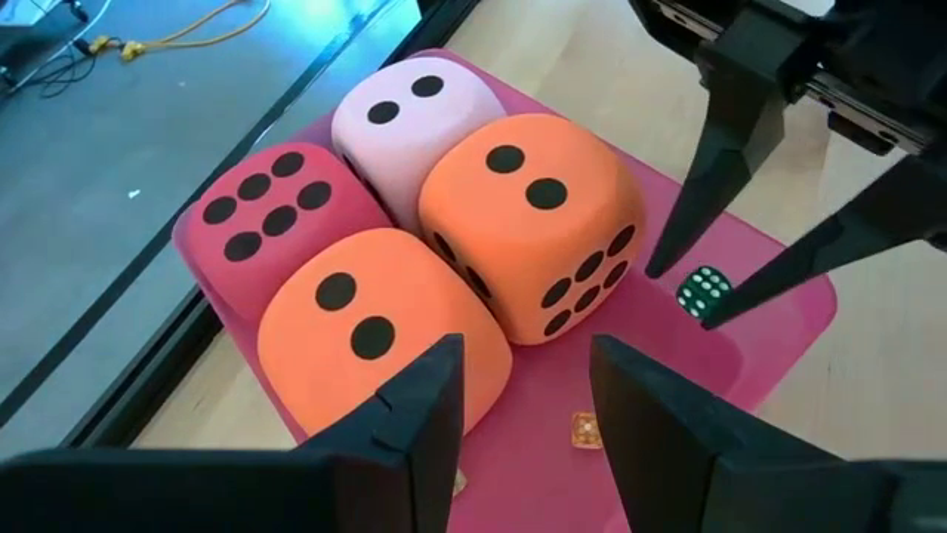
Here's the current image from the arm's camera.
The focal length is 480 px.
Question: L/R offset to the red die at x=287, y=202 from the tips? Measure in mm. Answer in JSON. Positive means right.
Answer: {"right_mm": -98}

Question: Tell me how far the end effector's fingertips are from the dice at x=530, y=205. Measure in mm. Answer in JSON.
Answer: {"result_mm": 95}

Question: Which one is less far from the gripper tips: the small green die at x=705, y=286 or the pink tray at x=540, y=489? Answer in JSON.
Answer: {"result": "small green die"}

Question: Robot, how far forward along the gripper's axis is the red die at x=287, y=202 from your fingertips? Measure in mm. Answer in JSON.
Answer: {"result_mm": 121}

